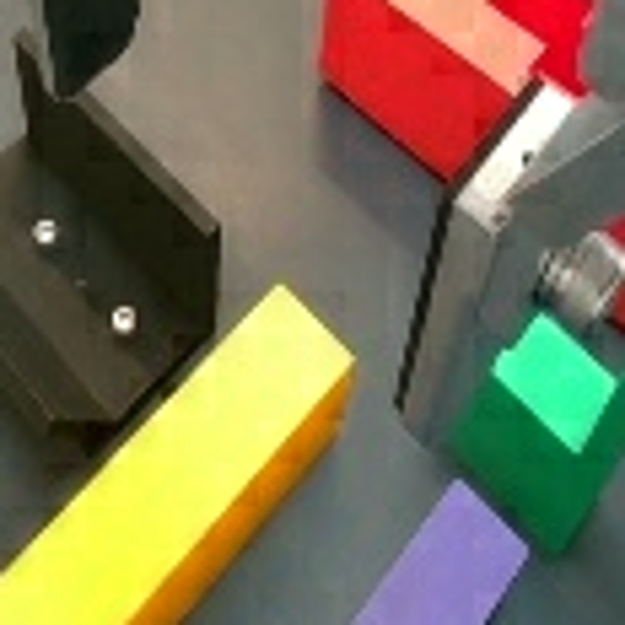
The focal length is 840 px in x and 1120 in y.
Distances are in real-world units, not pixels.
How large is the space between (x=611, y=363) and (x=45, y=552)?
0.238m

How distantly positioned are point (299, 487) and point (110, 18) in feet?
0.600

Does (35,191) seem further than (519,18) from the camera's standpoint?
No

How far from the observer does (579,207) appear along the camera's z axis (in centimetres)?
10.9

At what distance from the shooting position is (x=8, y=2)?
0.435m

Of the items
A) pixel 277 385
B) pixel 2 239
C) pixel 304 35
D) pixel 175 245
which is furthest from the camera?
pixel 304 35

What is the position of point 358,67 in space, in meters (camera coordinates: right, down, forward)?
(0.020, -0.086, 0.408)

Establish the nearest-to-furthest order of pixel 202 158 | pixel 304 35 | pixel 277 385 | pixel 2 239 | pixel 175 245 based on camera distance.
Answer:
pixel 277 385 → pixel 175 245 → pixel 2 239 → pixel 202 158 → pixel 304 35

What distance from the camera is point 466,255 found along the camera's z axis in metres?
0.119

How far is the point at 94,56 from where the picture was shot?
172mm

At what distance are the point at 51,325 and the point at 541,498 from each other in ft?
0.641

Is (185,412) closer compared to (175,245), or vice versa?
(185,412)

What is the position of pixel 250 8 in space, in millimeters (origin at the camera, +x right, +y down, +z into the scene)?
(-34, -121, 452)

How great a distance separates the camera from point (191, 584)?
0.924ft

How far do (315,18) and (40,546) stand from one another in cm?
27.3

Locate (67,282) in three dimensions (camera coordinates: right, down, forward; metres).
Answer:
(-0.104, -0.009, 0.347)

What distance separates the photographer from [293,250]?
37.8 centimetres

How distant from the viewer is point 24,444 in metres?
0.316

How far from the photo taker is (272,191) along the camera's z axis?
0.392 m

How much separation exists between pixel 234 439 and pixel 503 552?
0.308 feet

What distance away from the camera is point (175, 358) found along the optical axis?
1.105 feet

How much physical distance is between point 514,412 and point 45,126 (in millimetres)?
217
